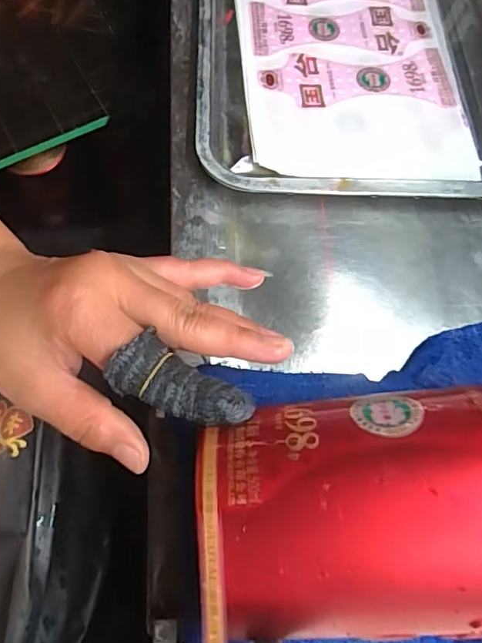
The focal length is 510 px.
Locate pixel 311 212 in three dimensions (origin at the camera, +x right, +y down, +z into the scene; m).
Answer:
(0.048, -0.080, 0.353)

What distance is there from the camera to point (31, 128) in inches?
20.41

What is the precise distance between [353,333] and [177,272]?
12.5 cm

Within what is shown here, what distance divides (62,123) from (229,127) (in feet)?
0.831

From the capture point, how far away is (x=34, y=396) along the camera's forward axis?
22.5 centimetres

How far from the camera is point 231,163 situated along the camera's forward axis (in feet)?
1.139

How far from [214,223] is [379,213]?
0.388 feet

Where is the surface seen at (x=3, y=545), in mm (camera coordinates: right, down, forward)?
(-95, 85, 214)

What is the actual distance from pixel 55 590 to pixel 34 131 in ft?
1.410

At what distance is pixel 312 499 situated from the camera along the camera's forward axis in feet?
0.614

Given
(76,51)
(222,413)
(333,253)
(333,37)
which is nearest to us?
(222,413)

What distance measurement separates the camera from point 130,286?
22.4cm

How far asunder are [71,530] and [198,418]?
0.198m

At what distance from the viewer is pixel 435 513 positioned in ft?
0.599

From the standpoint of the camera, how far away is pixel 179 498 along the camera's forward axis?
0.274 meters

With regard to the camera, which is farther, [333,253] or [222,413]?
[333,253]

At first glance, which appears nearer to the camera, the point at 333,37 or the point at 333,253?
the point at 333,253

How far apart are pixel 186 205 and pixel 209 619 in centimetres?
23.6

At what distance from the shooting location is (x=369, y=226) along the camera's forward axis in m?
0.356

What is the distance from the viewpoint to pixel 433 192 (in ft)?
1.129

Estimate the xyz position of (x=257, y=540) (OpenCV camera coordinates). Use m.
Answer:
(0.005, 0.071, 0.188)

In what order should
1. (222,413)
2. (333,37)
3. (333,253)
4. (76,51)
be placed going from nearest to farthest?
(222,413), (333,253), (333,37), (76,51)
